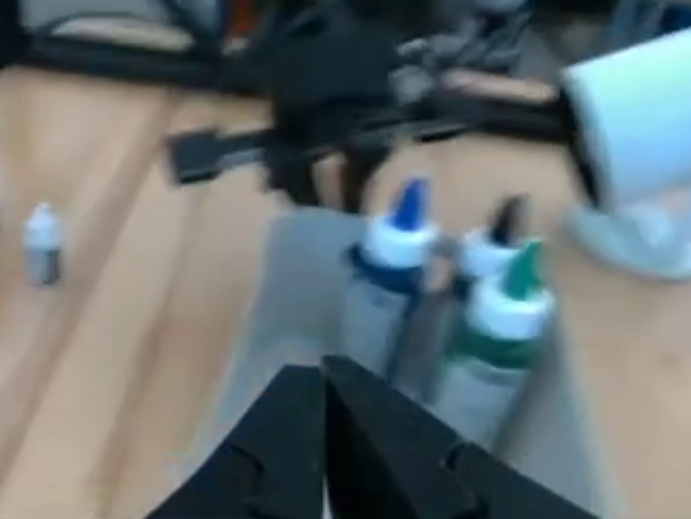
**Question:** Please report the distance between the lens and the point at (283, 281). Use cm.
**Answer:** Seen from the camera, the point at (283, 281) lies at a depth of 35.2 centimetres.

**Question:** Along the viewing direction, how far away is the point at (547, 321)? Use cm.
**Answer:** The camera sees the point at (547, 321) at a depth of 32.3 centimetres.

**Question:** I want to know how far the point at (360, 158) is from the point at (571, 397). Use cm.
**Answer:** The vector from the point at (360, 158) to the point at (571, 397) has a length of 17.0 centimetres.

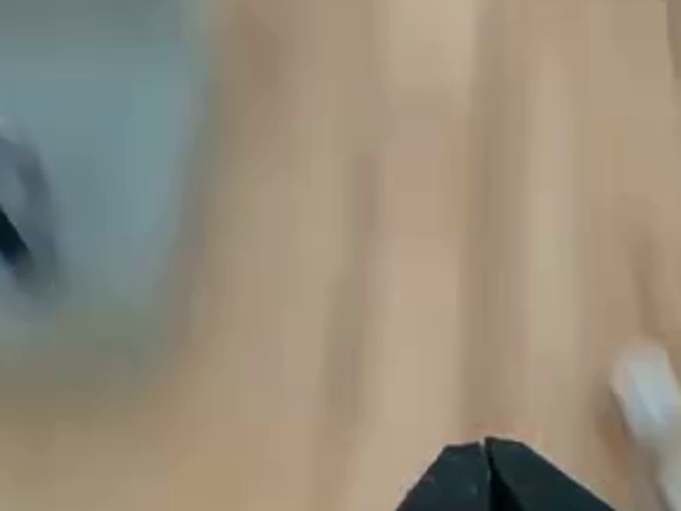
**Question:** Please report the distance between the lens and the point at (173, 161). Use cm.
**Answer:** Seen from the camera, the point at (173, 161) lies at a depth of 34.8 centimetres.

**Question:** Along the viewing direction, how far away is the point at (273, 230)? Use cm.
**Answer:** The camera sees the point at (273, 230) at a depth of 32.7 centimetres.

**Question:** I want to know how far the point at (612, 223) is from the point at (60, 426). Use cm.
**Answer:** The vector from the point at (612, 223) to the point at (60, 426) has a length of 23.3 centimetres.

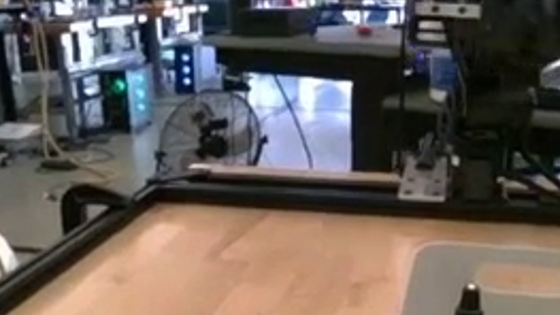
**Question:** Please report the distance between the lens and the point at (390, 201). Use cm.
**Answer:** Seen from the camera, the point at (390, 201) lies at a depth of 75.9 centimetres.

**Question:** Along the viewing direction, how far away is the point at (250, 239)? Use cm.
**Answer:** The camera sees the point at (250, 239) at a depth of 70.1 centimetres.

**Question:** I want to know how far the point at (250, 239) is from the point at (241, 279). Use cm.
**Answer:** The vector from the point at (250, 239) to the point at (241, 279) has a length of 10.0 centimetres.

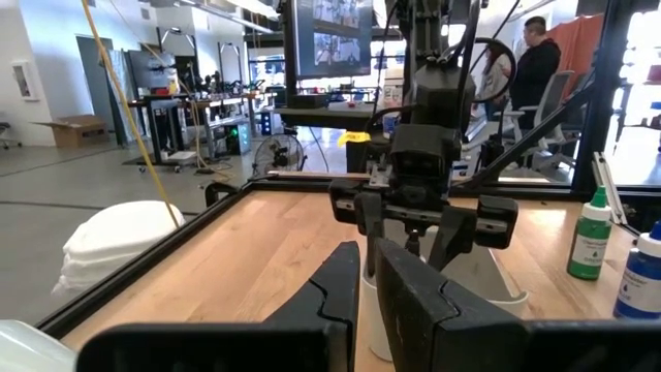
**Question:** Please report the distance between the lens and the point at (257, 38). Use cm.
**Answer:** Seen from the camera, the point at (257, 38) lies at a depth of 490.1 centimetres.

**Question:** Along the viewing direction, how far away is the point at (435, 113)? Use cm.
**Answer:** The camera sees the point at (435, 113) at a depth of 33.6 centimetres.

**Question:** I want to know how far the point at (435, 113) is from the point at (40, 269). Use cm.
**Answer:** The vector from the point at (435, 113) to the point at (40, 269) has a length of 264.8 centimetres.

